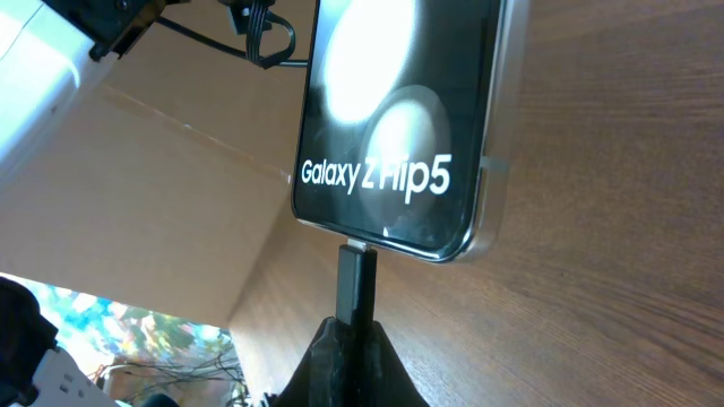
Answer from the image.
how far apart the point at (369, 228) and the point at (438, 120)
(in millimetres) Reply in plain English. Answer: Straight-line distance, the point at (369, 228) to the point at (438, 120): 29 mm.
What's the z-distance of the point at (223, 139) from the camera? (in millimetres) Use a full sentence. Answer: The point at (223, 139) is at a depth of 829 mm.
How far off is the point at (369, 228) from whoever took this picture? (in millimetres) Use a full sentence. Answer: The point at (369, 228) is at a depth of 86 mm.
Please determine how far apart the point at (415, 291) and the point at (94, 326) are. (in millimetres) Use a full sentence. Answer: The point at (94, 326) lies at a distance from the point at (415, 291) of about 2491 mm.
Find the distance between the point at (286, 121) and the camera. (in millimetres) Use a full sentence. Answer: The image puts the point at (286, 121) at a depth of 885 mm.
Which is the more faraway one, the point at (415, 291) or the point at (351, 345)? Use a full sentence. Answer: Between the point at (415, 291) and the point at (351, 345), the one lying at greater depth is the point at (415, 291).
